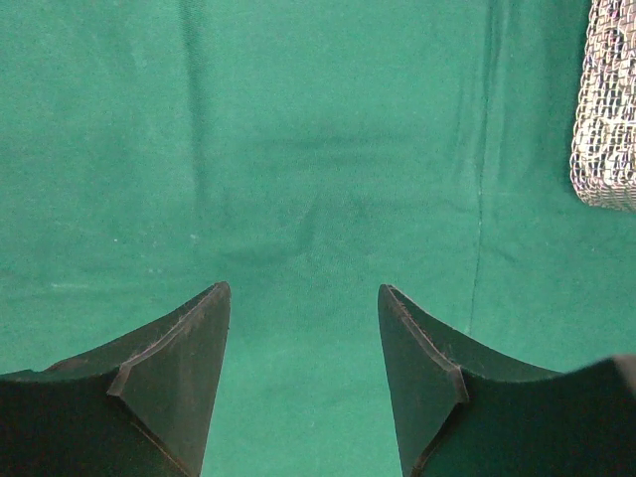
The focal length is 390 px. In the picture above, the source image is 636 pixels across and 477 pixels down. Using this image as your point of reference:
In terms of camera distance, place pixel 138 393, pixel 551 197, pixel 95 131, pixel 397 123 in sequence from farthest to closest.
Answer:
pixel 551 197, pixel 397 123, pixel 95 131, pixel 138 393

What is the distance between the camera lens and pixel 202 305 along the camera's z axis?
0.12 metres

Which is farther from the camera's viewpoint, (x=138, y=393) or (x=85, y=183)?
(x=85, y=183)

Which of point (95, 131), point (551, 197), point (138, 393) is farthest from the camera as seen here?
point (551, 197)

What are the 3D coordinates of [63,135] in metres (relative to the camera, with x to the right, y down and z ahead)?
(-0.136, -0.056, 0.202)

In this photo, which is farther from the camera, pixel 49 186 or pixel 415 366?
pixel 49 186

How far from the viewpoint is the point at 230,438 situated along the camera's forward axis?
10.16 inches

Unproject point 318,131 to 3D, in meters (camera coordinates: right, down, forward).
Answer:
(-0.002, -0.065, 0.227)

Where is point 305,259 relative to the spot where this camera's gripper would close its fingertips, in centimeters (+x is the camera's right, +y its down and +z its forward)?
(-0.3, -0.9, 9.3)

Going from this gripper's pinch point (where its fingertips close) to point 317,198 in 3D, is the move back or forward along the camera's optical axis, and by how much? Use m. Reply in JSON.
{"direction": "forward", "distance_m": 0.087}

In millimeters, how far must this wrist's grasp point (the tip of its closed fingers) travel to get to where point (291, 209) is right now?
94

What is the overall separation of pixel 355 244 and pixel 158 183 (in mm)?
121

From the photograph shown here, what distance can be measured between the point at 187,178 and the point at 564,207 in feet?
0.83

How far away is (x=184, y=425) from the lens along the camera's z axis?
99 millimetres

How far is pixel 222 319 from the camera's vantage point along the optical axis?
0.14 meters

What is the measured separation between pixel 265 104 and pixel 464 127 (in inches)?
4.89

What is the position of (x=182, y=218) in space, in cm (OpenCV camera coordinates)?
(-8.0, -1.4, 22.2)

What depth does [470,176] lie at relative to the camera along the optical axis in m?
0.25

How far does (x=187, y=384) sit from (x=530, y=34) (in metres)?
0.27

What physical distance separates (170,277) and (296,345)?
90 mm

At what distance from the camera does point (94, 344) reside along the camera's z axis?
0.23 meters

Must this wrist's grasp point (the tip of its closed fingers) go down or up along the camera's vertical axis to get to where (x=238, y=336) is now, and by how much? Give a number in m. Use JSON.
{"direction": "down", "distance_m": 0.040}

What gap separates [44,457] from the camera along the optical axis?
0.179 ft

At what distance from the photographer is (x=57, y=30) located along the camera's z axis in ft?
0.63

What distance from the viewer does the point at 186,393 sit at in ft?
0.33

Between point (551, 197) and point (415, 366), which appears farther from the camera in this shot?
point (551, 197)

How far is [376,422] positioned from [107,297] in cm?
19.7
